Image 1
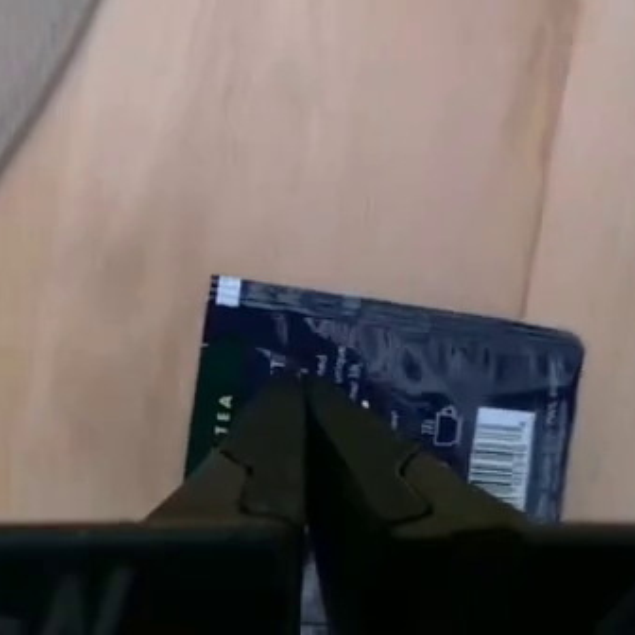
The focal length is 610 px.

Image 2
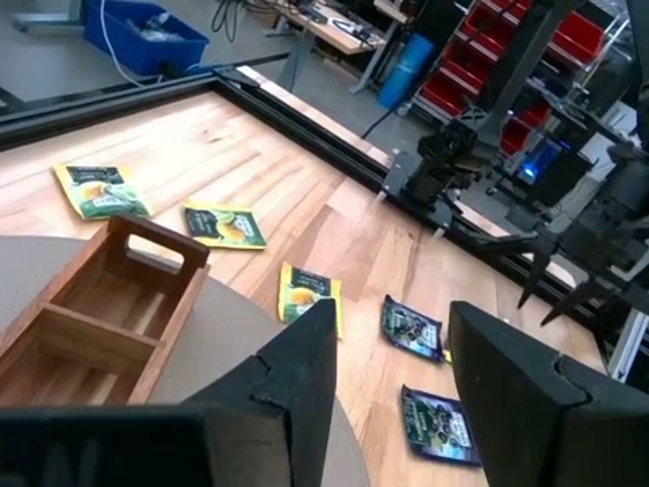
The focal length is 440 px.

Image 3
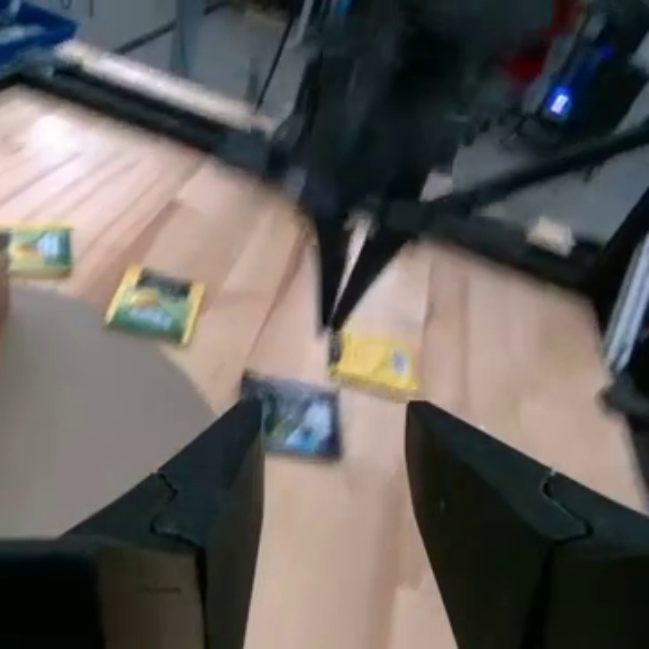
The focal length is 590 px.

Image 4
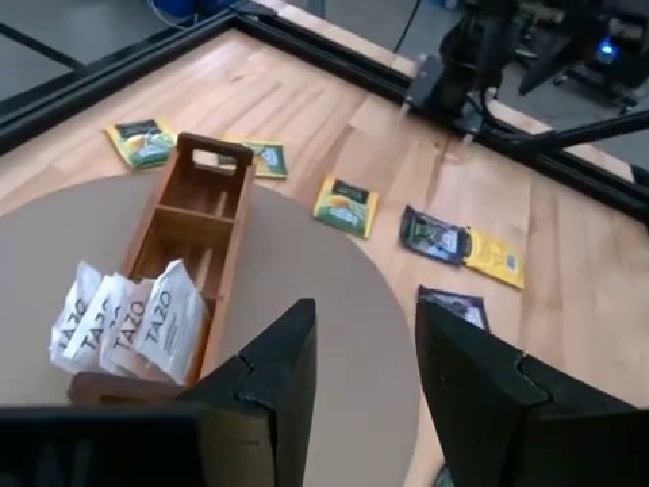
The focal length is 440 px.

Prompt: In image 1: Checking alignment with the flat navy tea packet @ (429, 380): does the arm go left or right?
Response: The answer is right.

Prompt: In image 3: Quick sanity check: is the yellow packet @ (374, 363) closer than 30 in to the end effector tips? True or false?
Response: True

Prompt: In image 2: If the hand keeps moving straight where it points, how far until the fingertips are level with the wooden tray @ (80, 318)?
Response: About 4.8 in.

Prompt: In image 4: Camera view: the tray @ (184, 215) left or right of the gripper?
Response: Confirmed: left.

